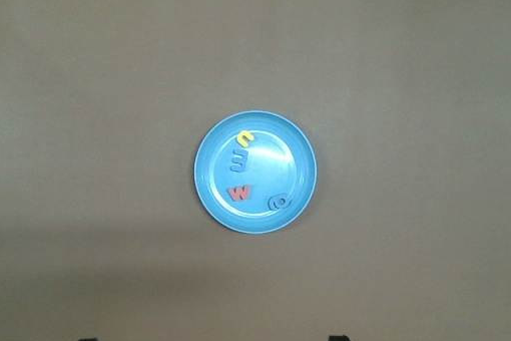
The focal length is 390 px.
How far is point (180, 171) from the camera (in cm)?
64.0
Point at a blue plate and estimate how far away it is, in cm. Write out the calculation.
Position in the image: (254, 164)
Endpoints: (255, 110), (255, 233)
Apparent size = 233 − 110 = 123 px
Physical size ≈ 19.6 cm
Distance from the camera = focal length × physical size ÷ apparent size = 390 × 19.6 ÷ 123 = 62.1 cm
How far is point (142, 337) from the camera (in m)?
0.661
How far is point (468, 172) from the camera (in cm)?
65.2
